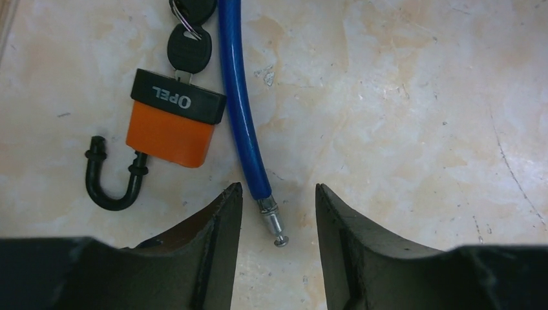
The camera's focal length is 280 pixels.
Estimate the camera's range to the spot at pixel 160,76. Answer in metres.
0.137 metres
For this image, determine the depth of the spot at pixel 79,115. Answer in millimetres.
159 millimetres
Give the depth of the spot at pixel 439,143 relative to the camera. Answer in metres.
0.172 metres
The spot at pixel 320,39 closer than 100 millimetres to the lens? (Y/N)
N
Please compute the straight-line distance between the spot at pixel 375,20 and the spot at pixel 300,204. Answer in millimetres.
117 millimetres
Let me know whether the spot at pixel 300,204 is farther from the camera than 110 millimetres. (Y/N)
Y
